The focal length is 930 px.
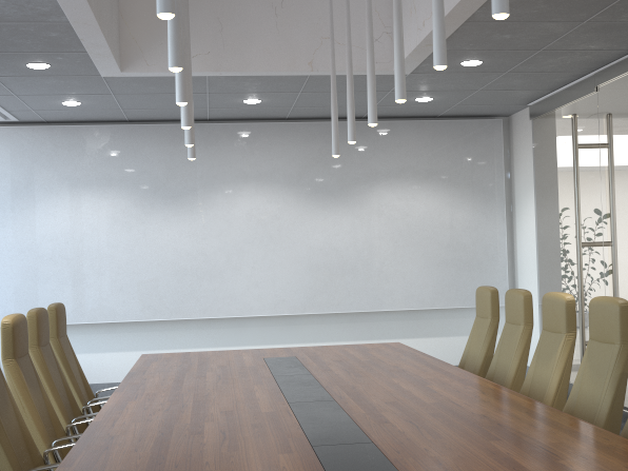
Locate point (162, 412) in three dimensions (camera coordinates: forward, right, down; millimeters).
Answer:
(4954, -799, 937)

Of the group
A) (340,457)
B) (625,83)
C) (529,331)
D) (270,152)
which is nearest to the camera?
(340,457)

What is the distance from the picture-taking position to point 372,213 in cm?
1210

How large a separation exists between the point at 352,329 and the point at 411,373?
6.04 m

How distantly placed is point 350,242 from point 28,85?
4.53 meters

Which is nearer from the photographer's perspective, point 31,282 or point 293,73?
point 293,73

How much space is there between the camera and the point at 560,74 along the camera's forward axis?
9.63 m

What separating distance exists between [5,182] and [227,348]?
3.43 m

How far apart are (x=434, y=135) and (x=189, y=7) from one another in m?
4.38

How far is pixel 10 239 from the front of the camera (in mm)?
11592

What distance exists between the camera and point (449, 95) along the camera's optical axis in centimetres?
1071

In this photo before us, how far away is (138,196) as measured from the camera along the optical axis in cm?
1177

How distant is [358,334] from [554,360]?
6387 millimetres

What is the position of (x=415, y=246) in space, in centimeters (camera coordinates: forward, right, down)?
(1215, 133, 14)

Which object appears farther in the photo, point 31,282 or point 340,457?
point 31,282

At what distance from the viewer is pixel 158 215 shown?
11.8 metres

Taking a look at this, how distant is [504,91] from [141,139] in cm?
451

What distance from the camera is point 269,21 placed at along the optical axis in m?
9.00

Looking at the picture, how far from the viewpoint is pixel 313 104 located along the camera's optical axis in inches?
436

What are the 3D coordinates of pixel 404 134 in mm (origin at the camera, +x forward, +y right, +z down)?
(12170, 1175, -1318)

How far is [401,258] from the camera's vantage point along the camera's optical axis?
12122mm

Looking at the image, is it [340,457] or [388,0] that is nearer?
[340,457]

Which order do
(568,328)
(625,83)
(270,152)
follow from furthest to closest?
(270,152), (625,83), (568,328)
